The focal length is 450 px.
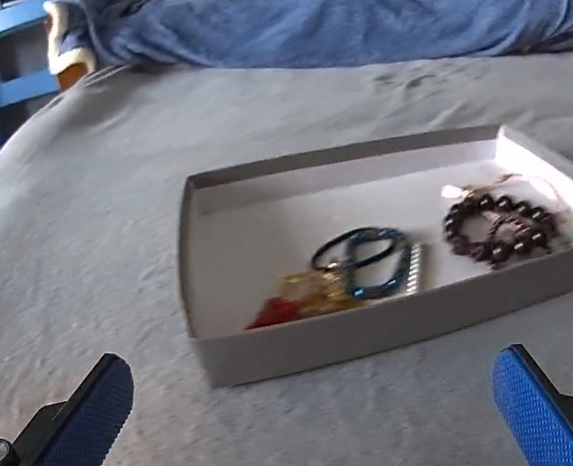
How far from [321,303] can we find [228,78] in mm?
681

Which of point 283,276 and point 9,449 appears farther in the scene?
point 283,276

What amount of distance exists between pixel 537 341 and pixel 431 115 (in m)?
0.39

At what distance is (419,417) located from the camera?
0.18 metres

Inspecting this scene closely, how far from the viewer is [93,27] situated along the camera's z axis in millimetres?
878

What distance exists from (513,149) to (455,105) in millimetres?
219

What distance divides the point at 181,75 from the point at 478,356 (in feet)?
2.82

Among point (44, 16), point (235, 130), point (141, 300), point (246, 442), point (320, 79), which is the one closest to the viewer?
point (246, 442)

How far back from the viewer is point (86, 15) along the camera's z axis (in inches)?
34.17

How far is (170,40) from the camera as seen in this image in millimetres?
919

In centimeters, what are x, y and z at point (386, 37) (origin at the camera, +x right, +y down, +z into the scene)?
(21.7, -43.5, 91.0)

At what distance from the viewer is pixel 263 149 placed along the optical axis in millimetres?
481

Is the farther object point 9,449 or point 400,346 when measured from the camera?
point 400,346

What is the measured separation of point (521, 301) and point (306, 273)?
0.424 feet

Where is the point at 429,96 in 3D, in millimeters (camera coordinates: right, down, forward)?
(203, -196, 595)

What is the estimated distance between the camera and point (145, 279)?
0.975 ft

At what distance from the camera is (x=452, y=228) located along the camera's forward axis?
0.29 meters

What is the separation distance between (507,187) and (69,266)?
361mm

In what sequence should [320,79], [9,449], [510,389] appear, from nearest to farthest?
[9,449] → [510,389] → [320,79]

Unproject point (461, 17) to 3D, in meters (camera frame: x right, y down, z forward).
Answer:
(0.399, -0.501, 0.891)

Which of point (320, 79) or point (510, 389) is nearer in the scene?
point (510, 389)

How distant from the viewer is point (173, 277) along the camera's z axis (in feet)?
0.97

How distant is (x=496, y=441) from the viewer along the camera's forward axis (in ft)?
0.53
